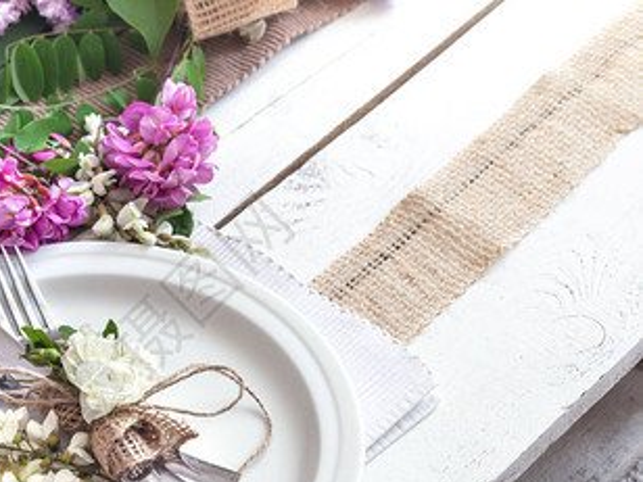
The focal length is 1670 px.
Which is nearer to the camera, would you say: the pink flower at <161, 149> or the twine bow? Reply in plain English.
Should be the twine bow.
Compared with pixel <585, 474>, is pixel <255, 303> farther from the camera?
no
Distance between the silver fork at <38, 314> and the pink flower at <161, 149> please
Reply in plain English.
The distance is about 4.4 inches.
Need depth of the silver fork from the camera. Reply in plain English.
Somewhere near 32.0 inches.
